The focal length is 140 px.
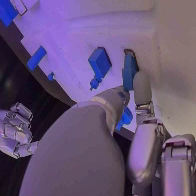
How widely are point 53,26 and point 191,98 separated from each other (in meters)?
0.194

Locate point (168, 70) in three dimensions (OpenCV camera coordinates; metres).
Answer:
(0.063, -0.022, 0.113)

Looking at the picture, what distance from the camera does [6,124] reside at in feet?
0.870

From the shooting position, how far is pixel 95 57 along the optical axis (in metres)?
0.140

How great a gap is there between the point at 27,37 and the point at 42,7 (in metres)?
0.124

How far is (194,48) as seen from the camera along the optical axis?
8.2 centimetres

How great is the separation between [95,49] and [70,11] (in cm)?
4.2

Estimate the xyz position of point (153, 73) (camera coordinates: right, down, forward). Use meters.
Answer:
(0.050, -0.019, 0.118)

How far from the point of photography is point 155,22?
92mm

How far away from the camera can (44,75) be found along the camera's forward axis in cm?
46.5

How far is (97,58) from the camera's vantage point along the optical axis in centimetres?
13.8

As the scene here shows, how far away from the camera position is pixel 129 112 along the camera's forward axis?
0.220m

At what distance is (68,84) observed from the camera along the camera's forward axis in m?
0.331

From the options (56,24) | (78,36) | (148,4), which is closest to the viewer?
(148,4)

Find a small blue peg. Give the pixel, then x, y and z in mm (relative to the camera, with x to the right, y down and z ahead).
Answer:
(128, 69), at (26, -20, 117)

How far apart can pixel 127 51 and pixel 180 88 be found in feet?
0.191

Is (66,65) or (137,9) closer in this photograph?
(137,9)

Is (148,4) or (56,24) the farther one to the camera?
(56,24)
